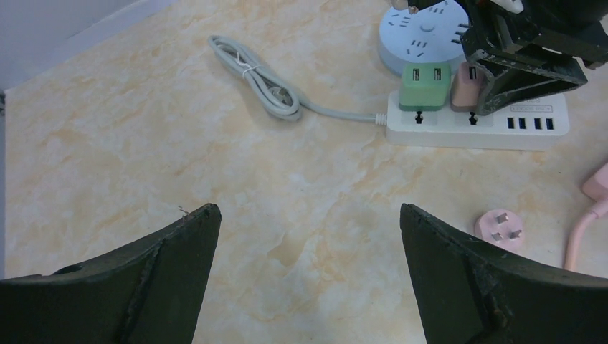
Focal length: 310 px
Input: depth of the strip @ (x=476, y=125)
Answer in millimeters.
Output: 288 millimeters.
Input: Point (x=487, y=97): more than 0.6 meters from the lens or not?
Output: No.
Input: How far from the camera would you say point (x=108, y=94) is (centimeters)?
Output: 45.4 centimeters.
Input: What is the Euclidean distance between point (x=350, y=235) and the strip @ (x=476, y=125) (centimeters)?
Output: 15.8 centimeters.
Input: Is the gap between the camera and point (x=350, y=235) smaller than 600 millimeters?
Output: Yes.
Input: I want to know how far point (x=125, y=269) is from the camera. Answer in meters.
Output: 0.074 meters.
